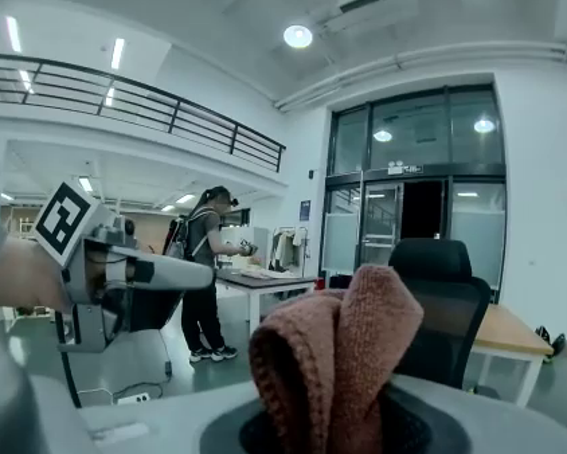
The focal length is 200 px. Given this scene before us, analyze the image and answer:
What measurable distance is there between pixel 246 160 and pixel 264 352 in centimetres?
441.6

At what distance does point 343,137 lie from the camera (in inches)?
168.47

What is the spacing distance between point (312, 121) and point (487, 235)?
13.579 feet

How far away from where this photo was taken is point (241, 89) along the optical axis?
416.7 cm

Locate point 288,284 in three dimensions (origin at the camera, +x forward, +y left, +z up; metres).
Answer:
(1.746, -0.029, -0.490)

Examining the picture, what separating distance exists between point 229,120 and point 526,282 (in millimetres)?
5611

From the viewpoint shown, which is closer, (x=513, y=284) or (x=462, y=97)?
(x=513, y=284)

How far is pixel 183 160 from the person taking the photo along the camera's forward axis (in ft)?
11.586

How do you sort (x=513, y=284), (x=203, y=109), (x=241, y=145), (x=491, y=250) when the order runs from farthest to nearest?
(x=241, y=145), (x=203, y=109), (x=491, y=250), (x=513, y=284)

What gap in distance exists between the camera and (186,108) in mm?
3517

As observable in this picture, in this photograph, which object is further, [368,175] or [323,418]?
[368,175]

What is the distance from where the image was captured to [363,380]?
6.1 cm

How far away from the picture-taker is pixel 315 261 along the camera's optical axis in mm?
4061

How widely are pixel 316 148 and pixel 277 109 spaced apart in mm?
1523

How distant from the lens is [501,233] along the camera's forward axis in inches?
76.53

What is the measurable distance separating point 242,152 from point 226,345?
143.72 inches

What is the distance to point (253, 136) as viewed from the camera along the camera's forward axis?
449.6cm

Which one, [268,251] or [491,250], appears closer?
[491,250]

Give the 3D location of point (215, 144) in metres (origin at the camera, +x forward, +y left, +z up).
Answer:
(4.013, 1.325, 1.582)

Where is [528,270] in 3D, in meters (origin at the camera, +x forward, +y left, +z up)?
(1.384, -3.070, -0.392)

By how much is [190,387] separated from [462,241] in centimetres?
378.7

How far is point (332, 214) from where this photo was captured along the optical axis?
13.686ft

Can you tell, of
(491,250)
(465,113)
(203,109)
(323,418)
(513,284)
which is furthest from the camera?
(203,109)
